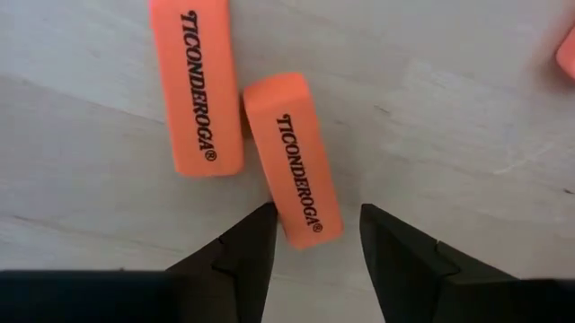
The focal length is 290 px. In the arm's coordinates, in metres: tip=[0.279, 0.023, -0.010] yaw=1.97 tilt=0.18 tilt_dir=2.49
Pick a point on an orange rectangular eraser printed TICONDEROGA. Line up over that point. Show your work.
Orange rectangular eraser printed TICONDEROGA: at (294, 157)
Spot straight below the gripper: (317, 215)
Offset right in the image ~ -0.012 m
Offset up in the image ~ 0.027 m
Image right, in the arm's axes = (cos(yaw), sin(yaw)) = (cos(1.97), sin(1.97)) = (-0.389, 0.921)
Image up, in the arm's axes = (-sin(yaw), cos(yaw)) = (-0.921, -0.389)
Move = offset right * image right + offset up * image up = -0.012 * (-0.389, 0.921) + 0.027 * (-0.921, -0.389) = (-0.020, -0.022) m
New position = tip + move = (0.279, 0.023) + (-0.020, -0.022) = (0.259, 0.001) m
Length of the move = sqrt((-0.020)**2 + (-0.022)**2) = 0.030 m
Lined up to begin with (within 0.02 m)? 0.030 >= 0.02, so no
